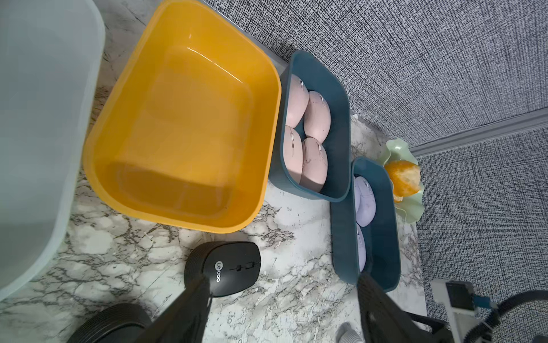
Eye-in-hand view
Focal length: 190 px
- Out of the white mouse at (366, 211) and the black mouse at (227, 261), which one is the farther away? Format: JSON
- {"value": "white mouse"}
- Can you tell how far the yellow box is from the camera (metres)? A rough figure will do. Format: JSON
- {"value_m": 0.24}
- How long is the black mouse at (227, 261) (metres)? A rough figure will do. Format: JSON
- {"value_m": 0.09}
